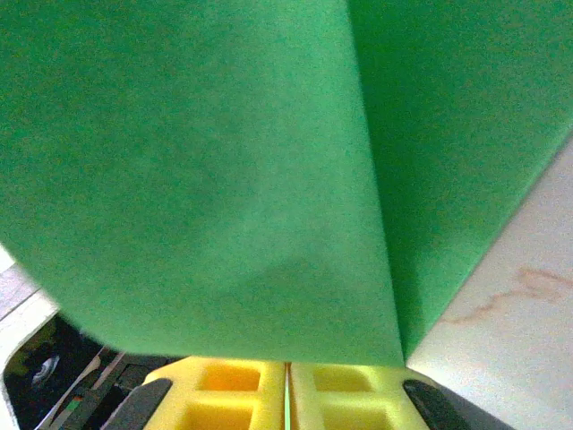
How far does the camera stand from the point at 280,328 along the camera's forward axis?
0.07m

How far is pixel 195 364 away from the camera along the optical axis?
6.9cm

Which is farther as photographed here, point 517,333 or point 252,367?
point 252,367

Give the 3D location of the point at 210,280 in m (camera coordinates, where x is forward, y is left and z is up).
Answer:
(0.062, 0.013, -0.011)

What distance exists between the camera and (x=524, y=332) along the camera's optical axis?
1.73 inches

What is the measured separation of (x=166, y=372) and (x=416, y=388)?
4.6 centimetres

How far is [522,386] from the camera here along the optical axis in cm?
4.8

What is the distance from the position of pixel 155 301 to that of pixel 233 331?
0.050 feet

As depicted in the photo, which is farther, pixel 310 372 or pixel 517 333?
pixel 310 372

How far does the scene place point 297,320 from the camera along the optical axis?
0.06 metres

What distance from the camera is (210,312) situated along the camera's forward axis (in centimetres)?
6.4

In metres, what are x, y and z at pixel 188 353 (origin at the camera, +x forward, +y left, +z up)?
(0.068, 0.019, -0.027)

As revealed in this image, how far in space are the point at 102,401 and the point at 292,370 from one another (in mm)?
106

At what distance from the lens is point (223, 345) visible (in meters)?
0.07

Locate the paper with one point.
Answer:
(224, 178)

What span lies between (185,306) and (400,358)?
0.04 meters

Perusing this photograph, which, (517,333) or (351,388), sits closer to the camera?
(517,333)

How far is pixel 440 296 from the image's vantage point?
0.05 m
